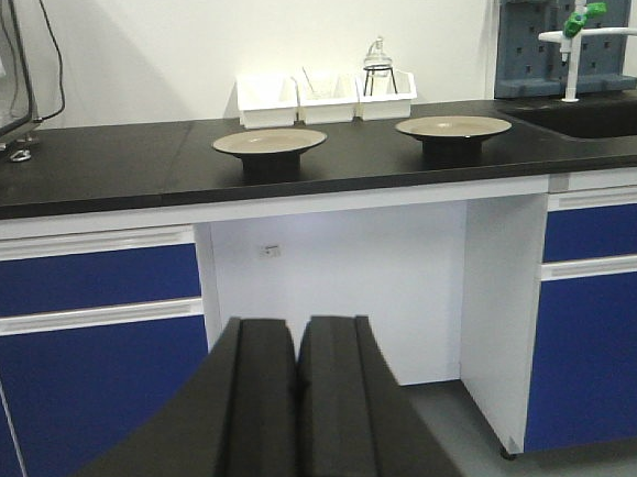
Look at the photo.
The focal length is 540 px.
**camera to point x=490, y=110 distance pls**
1.51 m

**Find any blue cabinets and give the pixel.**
x=83, y=395

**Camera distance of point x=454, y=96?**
1.69 m

